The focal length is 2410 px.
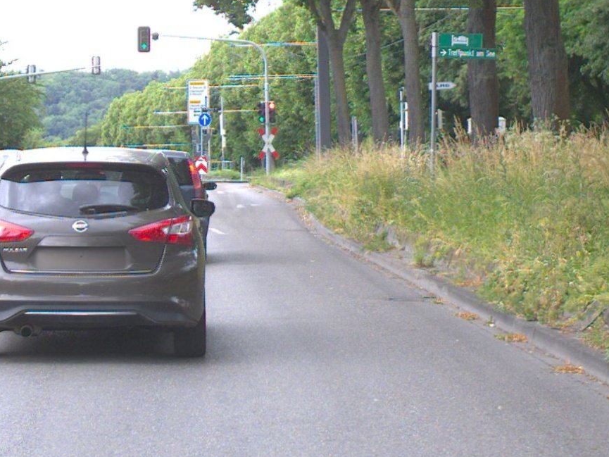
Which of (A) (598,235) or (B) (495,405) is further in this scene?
(A) (598,235)

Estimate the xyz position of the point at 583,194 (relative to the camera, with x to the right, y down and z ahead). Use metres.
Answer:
(2.77, -0.33, 24.13)

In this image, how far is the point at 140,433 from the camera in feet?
42.3

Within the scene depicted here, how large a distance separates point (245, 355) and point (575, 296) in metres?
3.16

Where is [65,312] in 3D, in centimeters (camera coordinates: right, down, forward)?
(-162, 57, 1632)

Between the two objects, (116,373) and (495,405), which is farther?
(116,373)

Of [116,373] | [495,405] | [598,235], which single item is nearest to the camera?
[495,405]

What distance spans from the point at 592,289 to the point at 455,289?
5.45 meters

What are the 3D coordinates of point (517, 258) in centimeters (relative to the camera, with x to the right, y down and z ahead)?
(212, 29, 2420)

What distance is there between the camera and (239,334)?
19.8m

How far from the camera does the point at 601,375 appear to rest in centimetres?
1644

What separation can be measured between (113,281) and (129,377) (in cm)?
68

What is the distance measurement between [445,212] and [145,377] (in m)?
14.3

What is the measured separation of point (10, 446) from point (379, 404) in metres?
2.97

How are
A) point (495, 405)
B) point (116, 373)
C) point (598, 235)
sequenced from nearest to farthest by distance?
point (495, 405), point (116, 373), point (598, 235)

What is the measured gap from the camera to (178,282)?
16529 millimetres

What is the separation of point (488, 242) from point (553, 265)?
4.83 metres

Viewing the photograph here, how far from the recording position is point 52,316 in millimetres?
16299

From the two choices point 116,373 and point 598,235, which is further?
point 598,235

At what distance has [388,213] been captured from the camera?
1458 inches

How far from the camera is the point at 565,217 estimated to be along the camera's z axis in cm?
2344

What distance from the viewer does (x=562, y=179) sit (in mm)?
26006

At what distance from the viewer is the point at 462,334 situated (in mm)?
19787
